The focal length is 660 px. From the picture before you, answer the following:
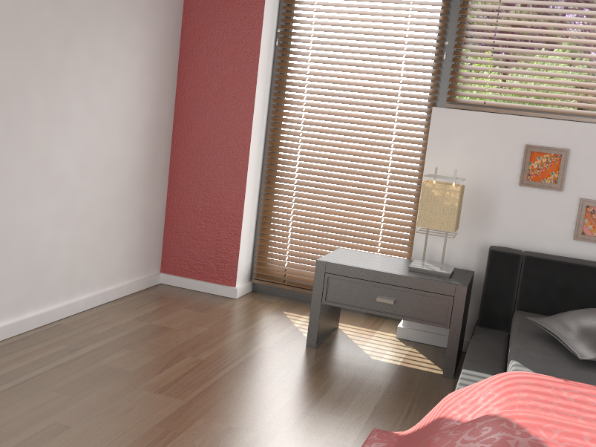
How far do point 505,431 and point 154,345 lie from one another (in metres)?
1.75

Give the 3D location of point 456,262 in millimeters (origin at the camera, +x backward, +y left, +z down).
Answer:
(-3302, -802, 197)

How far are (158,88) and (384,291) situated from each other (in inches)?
67.1

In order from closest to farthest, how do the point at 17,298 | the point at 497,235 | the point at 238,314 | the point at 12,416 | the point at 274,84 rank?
the point at 12,416, the point at 17,298, the point at 497,235, the point at 238,314, the point at 274,84

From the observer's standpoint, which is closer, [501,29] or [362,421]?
[362,421]

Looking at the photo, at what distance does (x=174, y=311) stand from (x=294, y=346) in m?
0.72

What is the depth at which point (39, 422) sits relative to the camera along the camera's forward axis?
2.14m

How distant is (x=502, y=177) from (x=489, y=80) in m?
0.61

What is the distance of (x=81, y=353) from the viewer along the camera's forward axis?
2756 mm

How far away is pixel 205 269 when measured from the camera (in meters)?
3.89

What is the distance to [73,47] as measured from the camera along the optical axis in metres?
2.95

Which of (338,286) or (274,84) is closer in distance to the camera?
(338,286)

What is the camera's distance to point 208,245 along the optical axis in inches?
152

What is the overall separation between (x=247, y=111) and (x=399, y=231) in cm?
109

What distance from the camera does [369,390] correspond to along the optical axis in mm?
2694

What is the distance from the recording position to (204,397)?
8.06 ft

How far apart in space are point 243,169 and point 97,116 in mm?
881

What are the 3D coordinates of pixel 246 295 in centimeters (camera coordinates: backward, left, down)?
(-392, 30, 43)

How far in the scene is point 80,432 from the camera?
82.8 inches

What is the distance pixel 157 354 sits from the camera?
9.29ft

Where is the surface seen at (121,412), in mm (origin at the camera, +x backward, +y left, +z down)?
(-2269, 602, 644)

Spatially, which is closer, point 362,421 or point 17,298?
point 362,421

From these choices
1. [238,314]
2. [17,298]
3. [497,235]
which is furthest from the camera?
[238,314]
